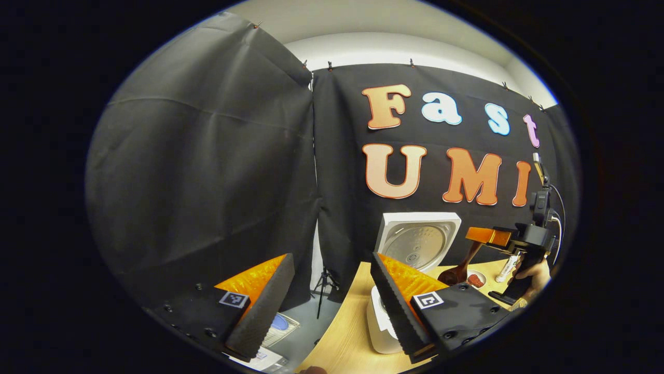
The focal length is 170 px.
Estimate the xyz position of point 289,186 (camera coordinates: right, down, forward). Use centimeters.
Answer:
(-18.9, -0.3, 71.3)

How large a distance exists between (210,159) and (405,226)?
0.512 meters

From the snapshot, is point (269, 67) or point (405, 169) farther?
point (405, 169)

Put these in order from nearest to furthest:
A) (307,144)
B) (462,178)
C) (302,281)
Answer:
1. (462,178)
2. (307,144)
3. (302,281)

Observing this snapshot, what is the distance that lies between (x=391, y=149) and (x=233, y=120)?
0.706m

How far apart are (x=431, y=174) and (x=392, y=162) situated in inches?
8.26

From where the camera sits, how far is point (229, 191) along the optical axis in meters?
0.392

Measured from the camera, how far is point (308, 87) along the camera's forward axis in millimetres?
814

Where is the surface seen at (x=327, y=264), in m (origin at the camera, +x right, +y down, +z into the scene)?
(-0.035, 0.589, 1.017)

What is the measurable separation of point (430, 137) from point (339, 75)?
67.5cm

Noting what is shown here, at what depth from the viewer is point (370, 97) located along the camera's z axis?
0.770 meters

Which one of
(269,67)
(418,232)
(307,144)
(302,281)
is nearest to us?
(418,232)

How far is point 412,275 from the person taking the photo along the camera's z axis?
9.8 cm

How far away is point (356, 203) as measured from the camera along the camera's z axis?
933 mm

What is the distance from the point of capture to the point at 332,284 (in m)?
1.082

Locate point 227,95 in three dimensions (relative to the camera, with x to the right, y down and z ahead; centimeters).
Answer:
(-30.4, -30.0, 33.8)

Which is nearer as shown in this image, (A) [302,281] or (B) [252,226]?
(B) [252,226]

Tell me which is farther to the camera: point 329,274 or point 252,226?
point 329,274

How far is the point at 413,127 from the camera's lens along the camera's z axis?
709mm

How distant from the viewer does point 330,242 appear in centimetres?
98.6

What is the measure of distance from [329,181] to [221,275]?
74.5cm

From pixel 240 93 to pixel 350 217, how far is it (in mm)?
885

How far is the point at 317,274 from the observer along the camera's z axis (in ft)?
3.564
